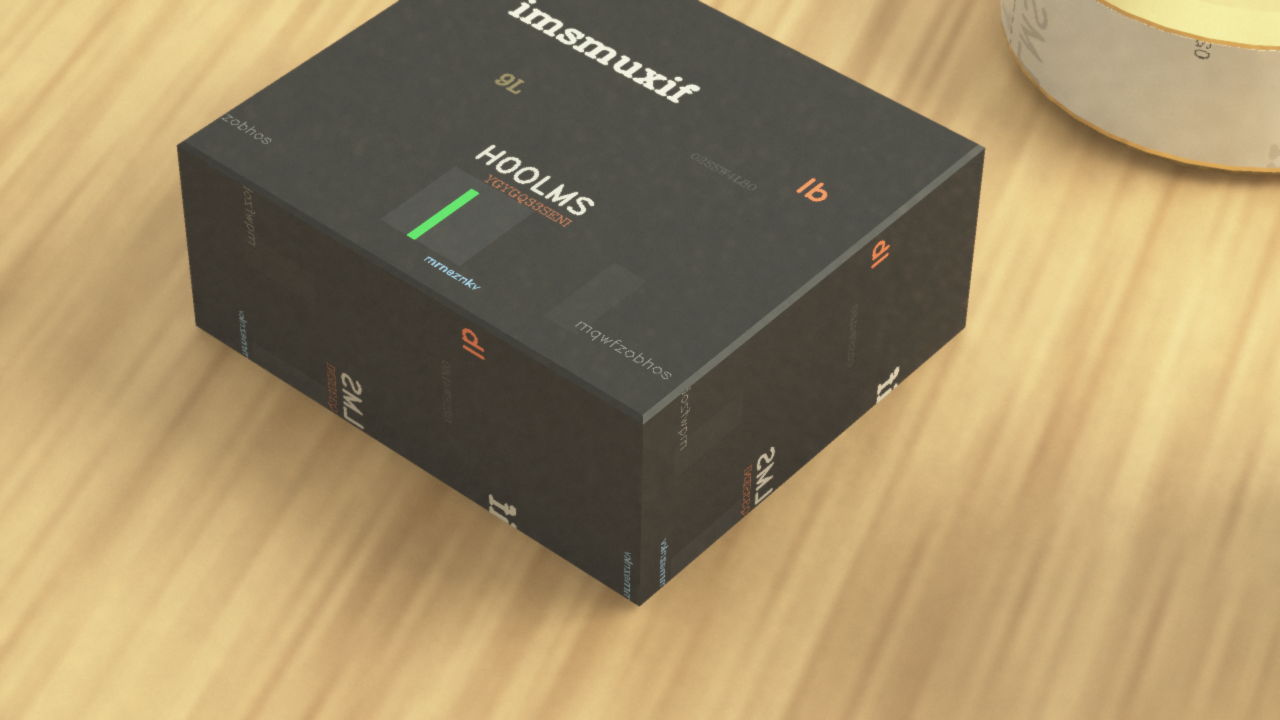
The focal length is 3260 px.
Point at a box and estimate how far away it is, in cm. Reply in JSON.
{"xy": [583, 258], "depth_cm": 48.7}
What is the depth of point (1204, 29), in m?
0.544
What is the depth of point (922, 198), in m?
0.500
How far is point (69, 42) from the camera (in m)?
0.589
